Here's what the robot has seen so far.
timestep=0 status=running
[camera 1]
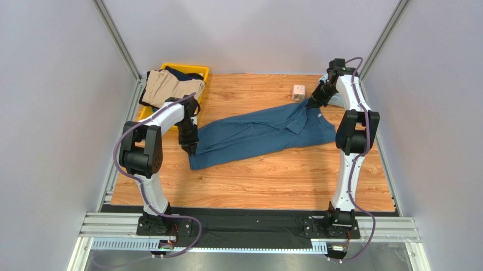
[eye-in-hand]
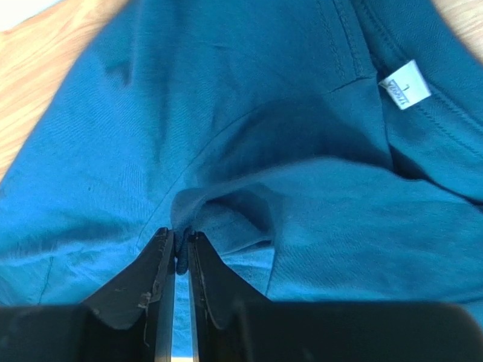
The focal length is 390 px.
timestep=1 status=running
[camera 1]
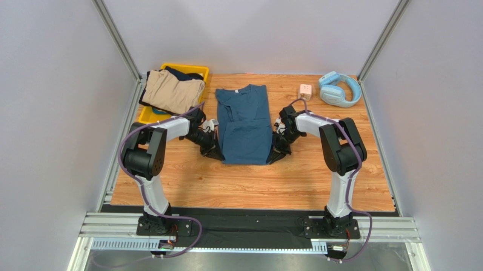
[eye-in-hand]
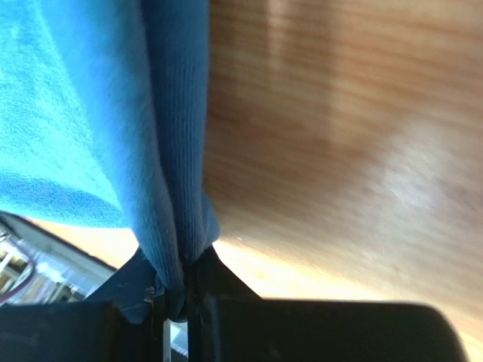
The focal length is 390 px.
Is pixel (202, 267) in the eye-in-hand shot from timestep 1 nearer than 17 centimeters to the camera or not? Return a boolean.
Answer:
true
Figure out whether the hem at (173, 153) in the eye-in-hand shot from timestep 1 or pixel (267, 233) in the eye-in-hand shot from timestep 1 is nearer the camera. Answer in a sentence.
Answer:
The closer one is the hem at (173, 153) in the eye-in-hand shot from timestep 1.
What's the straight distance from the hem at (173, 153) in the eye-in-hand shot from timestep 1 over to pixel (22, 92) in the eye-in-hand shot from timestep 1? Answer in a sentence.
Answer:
That's roughly 5.1 centimeters.
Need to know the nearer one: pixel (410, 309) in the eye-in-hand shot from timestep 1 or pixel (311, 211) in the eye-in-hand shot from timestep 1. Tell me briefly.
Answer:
Pixel (410, 309) in the eye-in-hand shot from timestep 1, I think.
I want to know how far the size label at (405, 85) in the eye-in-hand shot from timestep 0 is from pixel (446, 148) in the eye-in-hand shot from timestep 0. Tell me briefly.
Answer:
Close to 3.2 centimeters.
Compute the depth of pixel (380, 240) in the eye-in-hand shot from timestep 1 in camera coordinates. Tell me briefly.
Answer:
Roughly 9.7 centimeters.
